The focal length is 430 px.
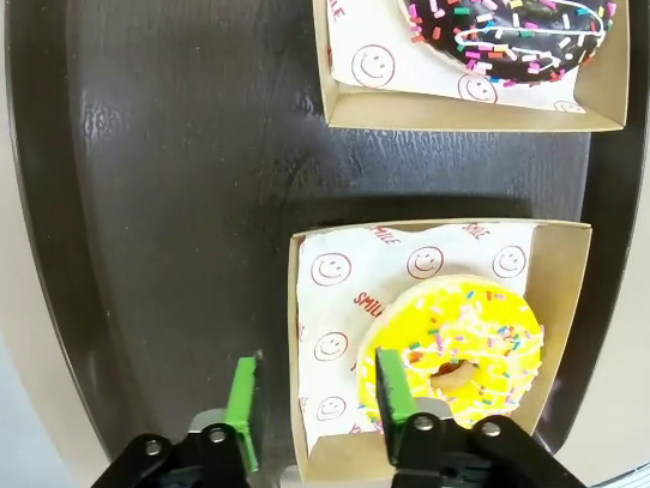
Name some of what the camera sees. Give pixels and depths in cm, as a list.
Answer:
- cardboard box (564, 305): 19.3 cm

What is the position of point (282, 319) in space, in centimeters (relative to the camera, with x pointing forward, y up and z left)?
(21.5, -3.8, 2.1)

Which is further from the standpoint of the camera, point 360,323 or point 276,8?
point 360,323

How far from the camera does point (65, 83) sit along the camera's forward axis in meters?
0.164

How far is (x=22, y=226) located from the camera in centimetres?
18.9

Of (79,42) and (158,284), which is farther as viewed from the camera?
(158,284)

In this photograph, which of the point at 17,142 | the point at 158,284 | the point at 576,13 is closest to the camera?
the point at 576,13

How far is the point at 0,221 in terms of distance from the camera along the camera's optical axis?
18.7 centimetres

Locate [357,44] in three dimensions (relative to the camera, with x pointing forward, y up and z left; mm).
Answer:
(161, 79, -13)

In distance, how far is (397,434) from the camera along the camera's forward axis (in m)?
0.103

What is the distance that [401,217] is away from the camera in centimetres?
20.0

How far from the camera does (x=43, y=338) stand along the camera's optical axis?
0.214 m

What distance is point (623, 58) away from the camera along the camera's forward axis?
0.144 m

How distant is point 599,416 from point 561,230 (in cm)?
19.5

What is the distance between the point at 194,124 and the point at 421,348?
5.54 inches

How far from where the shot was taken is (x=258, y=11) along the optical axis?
0.163m

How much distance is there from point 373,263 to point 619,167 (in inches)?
5.29

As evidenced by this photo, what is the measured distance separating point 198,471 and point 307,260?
0.354 ft
